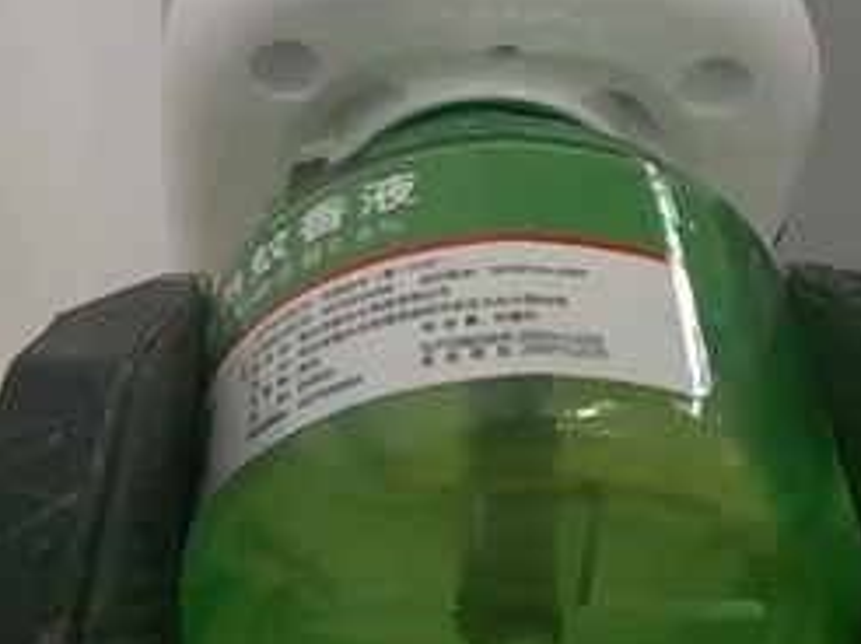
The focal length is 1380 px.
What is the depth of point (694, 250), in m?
0.085
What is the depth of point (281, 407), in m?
0.078
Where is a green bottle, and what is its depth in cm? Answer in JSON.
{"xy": [530, 537], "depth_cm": 7.7}
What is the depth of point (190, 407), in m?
0.085
